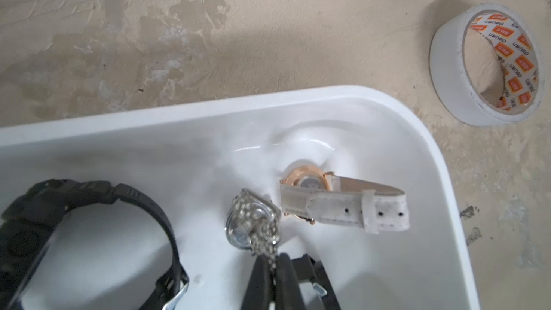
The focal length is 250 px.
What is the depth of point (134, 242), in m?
0.13
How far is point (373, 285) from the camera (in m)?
0.16
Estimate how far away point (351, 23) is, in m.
0.19
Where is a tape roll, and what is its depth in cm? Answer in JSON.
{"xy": [491, 18], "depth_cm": 20.3}
